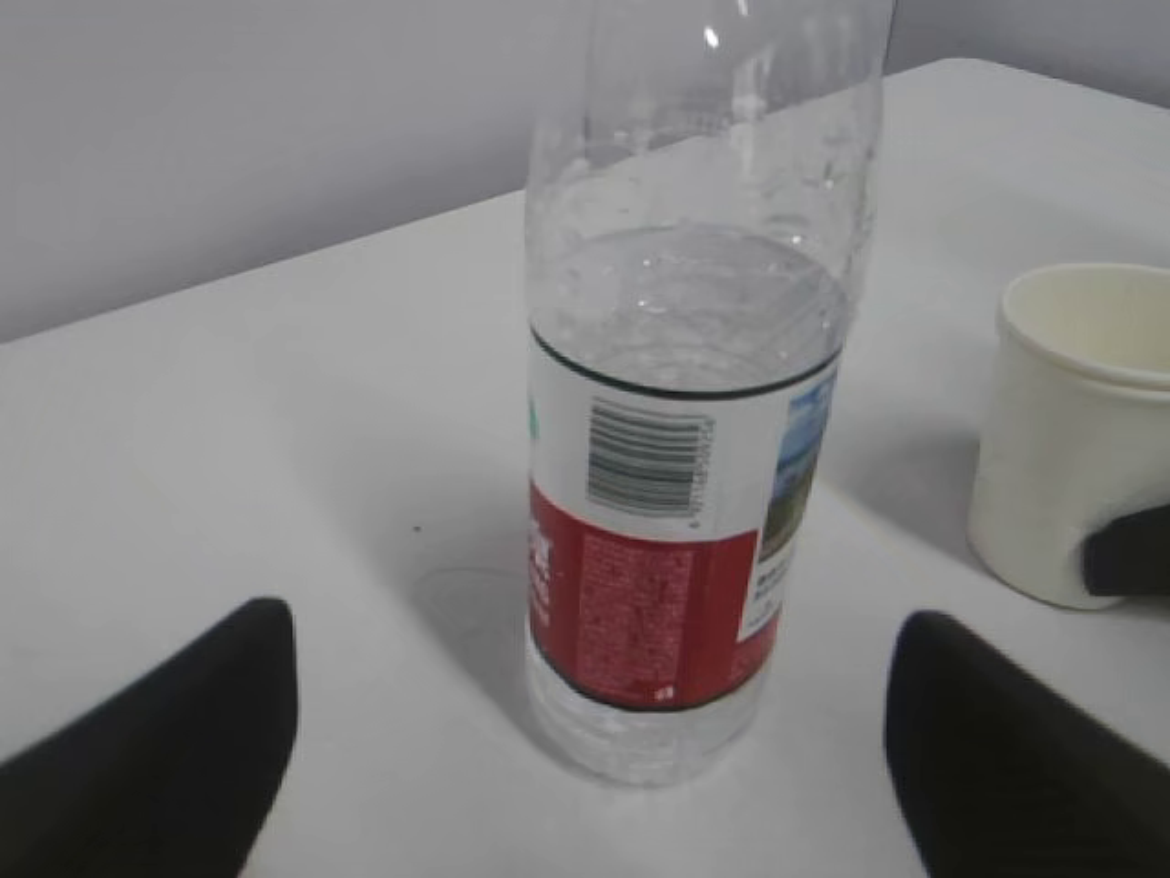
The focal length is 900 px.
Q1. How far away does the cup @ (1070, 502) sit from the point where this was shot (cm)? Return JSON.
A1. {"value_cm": 26}

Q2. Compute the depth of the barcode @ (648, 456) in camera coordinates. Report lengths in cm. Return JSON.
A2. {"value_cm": 16}

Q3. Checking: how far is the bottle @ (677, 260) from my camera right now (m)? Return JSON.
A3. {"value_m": 0.15}

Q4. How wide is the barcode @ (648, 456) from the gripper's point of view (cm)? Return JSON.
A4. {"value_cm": 2}

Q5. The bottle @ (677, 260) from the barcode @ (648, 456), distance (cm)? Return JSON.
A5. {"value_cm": 4}

